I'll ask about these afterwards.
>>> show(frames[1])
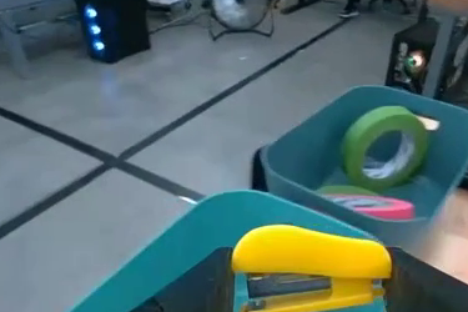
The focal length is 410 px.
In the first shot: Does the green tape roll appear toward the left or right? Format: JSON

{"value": "right"}

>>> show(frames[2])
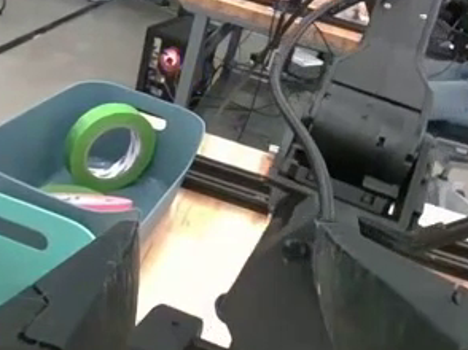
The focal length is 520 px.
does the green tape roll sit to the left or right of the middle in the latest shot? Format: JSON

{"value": "left"}

